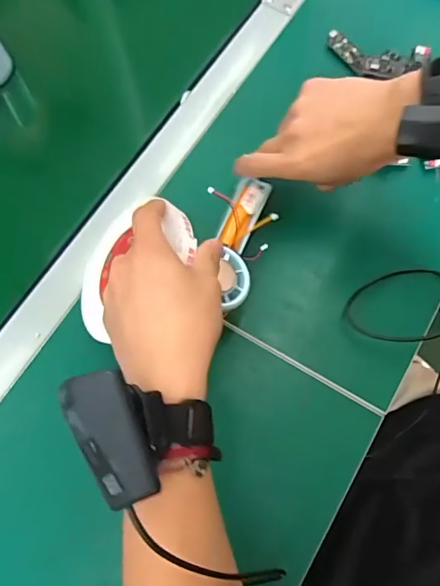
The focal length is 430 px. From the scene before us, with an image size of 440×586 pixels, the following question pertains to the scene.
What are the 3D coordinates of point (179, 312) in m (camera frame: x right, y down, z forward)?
(-0.026, 0.015, 0.284)

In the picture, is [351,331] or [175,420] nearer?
[175,420]

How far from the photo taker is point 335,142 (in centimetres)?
36.7

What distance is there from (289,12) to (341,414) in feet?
1.54

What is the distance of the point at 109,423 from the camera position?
0.22 m

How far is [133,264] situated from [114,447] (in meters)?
0.12

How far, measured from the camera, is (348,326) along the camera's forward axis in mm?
410

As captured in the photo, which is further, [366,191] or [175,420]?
[366,191]

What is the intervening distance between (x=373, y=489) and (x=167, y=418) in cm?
26.3

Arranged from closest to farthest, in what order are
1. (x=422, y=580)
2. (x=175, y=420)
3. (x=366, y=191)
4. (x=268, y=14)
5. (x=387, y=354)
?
(x=175, y=420), (x=422, y=580), (x=387, y=354), (x=366, y=191), (x=268, y=14)

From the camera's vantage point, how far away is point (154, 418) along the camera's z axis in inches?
9.25

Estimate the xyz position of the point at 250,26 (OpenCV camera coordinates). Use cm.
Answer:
(3.8, -30.5, 54.5)

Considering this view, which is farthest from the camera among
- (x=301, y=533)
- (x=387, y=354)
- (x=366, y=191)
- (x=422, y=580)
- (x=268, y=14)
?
(x=268, y=14)

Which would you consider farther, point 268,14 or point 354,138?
point 268,14

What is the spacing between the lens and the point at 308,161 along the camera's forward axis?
374mm

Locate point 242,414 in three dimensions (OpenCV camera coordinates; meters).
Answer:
(0.023, 0.122, 0.416)

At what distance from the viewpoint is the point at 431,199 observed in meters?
0.45

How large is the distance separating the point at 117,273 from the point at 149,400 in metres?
0.10

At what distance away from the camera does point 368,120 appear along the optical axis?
1.176 ft

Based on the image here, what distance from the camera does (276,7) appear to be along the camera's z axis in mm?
554

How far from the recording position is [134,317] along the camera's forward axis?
0.939 feet

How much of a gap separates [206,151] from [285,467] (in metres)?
0.35

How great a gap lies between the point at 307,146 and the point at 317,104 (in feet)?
0.11
